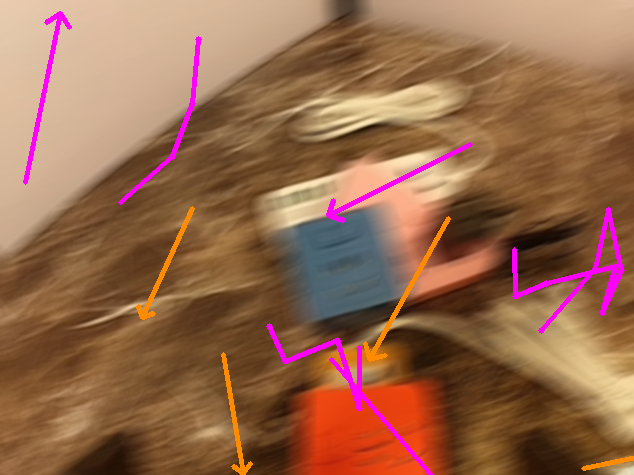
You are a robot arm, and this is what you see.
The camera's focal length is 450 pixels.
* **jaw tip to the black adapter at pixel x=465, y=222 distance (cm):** 20.8
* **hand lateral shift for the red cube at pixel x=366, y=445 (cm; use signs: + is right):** 1.6
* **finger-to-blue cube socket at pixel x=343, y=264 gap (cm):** 16.4
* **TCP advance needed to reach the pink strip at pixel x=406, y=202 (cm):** 24.5
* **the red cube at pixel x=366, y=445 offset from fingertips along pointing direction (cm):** 6.2
